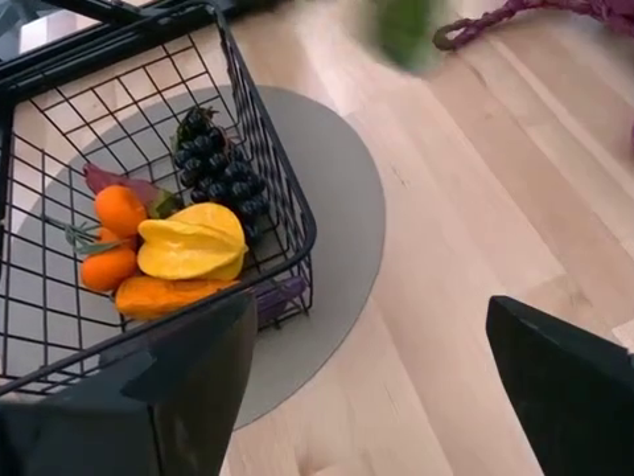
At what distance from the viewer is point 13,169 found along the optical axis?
0.515 m

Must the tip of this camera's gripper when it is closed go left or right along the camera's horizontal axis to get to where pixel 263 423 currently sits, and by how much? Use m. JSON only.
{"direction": "left", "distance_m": 0.053}

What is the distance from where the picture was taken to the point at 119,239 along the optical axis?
1.182 feet

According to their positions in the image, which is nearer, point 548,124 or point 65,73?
point 548,124

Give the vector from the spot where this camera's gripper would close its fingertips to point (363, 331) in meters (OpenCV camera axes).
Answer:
(0.021, 0.052, 0.216)

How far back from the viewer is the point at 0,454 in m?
0.036

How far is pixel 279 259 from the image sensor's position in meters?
0.371

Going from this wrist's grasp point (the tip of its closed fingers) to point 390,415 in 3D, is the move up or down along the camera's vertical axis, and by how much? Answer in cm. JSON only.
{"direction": "down", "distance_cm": 10.3}

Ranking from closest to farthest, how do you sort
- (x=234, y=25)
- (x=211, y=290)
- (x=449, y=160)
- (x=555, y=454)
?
(x=555, y=454)
(x=211, y=290)
(x=449, y=160)
(x=234, y=25)

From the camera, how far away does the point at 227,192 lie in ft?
1.191

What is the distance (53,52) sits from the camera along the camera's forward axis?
23.41 inches

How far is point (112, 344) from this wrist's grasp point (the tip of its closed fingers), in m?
0.178

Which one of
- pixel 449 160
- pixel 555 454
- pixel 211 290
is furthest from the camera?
pixel 449 160

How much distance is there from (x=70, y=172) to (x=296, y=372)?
0.350 meters

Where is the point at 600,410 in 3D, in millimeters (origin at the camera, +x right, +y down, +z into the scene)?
(46, 28, 67)

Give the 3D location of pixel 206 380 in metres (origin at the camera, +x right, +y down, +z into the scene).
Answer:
(-0.019, 0.024, 0.074)

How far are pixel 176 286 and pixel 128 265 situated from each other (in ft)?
0.155

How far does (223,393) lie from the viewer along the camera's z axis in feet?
0.273

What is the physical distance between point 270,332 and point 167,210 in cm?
14.5

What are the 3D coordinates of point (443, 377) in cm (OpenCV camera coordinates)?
(8.8, 9.7, 29.5)

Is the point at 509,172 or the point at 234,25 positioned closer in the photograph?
the point at 509,172

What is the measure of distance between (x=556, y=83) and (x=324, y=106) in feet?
0.747

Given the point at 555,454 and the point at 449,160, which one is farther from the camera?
the point at 449,160

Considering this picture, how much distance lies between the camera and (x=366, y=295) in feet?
1.110

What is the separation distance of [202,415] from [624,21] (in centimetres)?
47.5

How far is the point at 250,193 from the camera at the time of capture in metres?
0.369

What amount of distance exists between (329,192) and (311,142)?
6.7 cm
